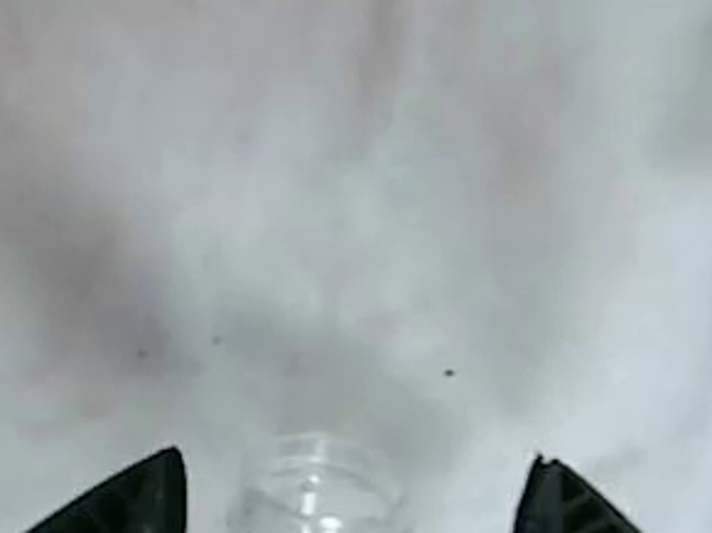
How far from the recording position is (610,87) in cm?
12.7

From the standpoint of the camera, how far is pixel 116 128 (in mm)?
123

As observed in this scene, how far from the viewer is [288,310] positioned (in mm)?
133

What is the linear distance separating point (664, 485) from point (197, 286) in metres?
0.065

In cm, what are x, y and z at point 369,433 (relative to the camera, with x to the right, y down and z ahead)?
(0.2, 2.1, 13.9)

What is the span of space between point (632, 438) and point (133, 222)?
0.219 ft

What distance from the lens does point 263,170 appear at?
12.6cm

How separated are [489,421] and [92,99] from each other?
0.061 metres

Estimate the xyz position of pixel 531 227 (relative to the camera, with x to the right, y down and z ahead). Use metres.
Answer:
(0.020, -0.004, 0.131)

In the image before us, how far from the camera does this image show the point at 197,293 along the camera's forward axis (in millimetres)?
130

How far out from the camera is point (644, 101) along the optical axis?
12.8cm

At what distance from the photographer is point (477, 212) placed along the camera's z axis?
0.130 metres

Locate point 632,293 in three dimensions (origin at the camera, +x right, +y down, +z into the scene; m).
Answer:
(0.032, 0.003, 0.134)

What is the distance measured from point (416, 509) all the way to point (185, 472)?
31mm

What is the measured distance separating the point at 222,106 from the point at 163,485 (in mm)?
43

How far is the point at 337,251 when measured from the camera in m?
0.130

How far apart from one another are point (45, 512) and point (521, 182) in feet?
0.238

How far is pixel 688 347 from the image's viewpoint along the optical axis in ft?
0.450
